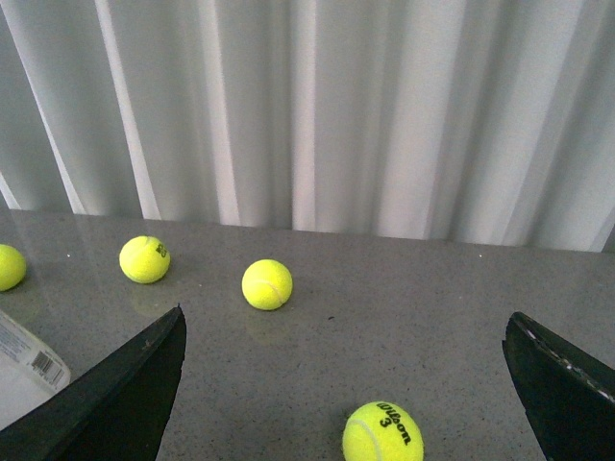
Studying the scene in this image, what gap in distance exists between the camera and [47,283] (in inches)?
22.19

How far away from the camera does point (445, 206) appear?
27.01 inches

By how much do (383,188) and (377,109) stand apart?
0.443 feet

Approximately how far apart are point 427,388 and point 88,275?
50.7 cm

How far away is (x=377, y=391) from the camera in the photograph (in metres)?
0.412

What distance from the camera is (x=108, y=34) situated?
0.559 m

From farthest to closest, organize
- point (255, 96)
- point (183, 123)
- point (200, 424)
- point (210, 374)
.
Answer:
point (183, 123), point (255, 96), point (210, 374), point (200, 424)

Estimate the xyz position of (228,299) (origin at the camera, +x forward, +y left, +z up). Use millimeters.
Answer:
(541, 113, -90)

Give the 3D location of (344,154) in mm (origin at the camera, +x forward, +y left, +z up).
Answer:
(640, -61, 136)

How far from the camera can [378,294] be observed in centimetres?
55.5

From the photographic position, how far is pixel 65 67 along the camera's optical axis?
0.608 meters

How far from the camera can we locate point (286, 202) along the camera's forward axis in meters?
0.712

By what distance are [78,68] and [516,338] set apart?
0.737 m

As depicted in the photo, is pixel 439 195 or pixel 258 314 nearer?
pixel 258 314

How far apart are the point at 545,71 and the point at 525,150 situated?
11.6 cm

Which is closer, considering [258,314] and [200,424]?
[200,424]

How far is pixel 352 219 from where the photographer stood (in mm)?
709
